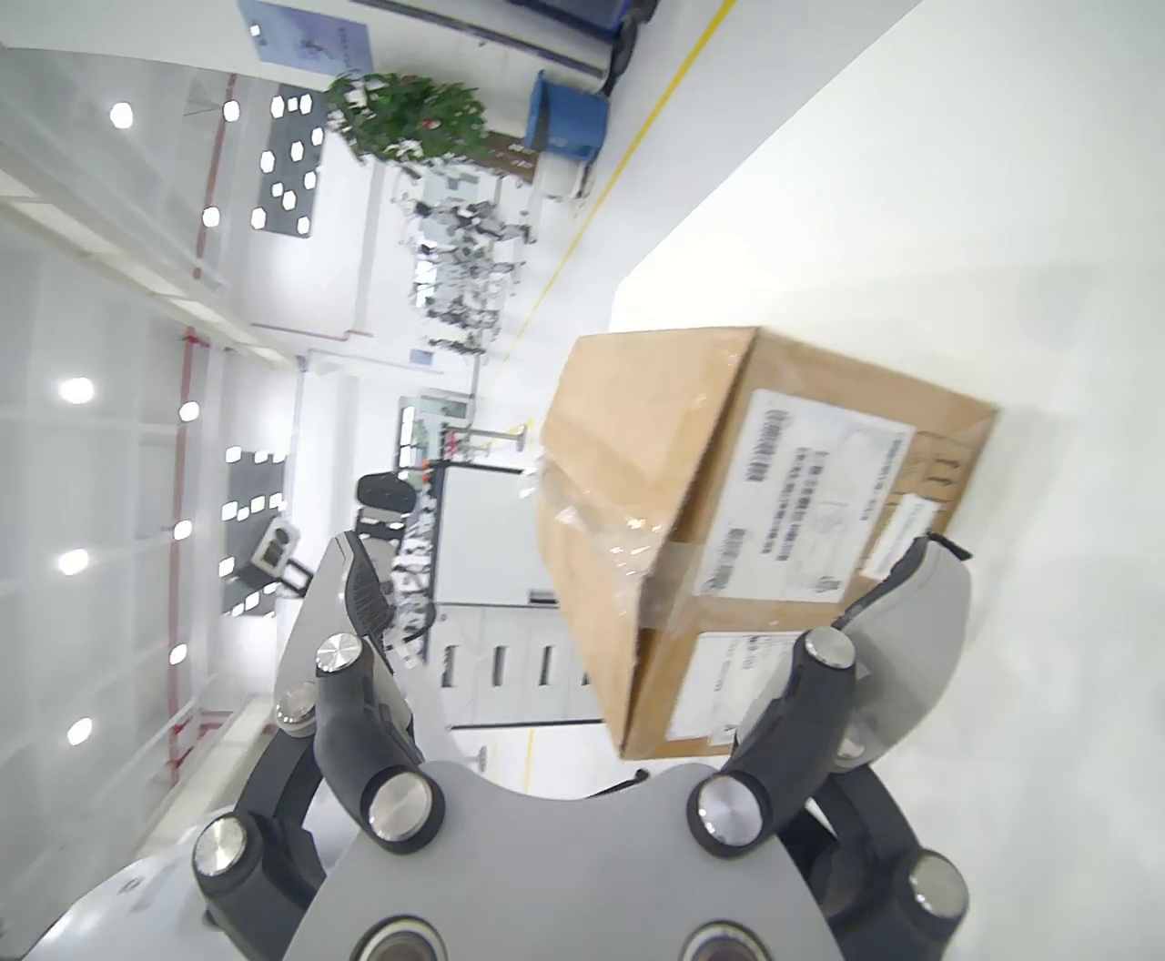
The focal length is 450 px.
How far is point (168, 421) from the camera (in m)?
4.825
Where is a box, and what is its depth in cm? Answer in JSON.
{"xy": [730, 485], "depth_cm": 20.7}
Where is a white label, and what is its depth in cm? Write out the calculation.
Position in the image: (811, 471)
Edge pixels: (776, 600), (834, 406)
Size in the image = sqrt((834 - 776)**2 + (600 - 406)**2) = 202 px
True size ~ 10.4 cm
Depth = focal length * true size / size in the image = 450 * 10.4 / 202 = 23.2 cm
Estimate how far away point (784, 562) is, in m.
0.231
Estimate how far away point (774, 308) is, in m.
0.424
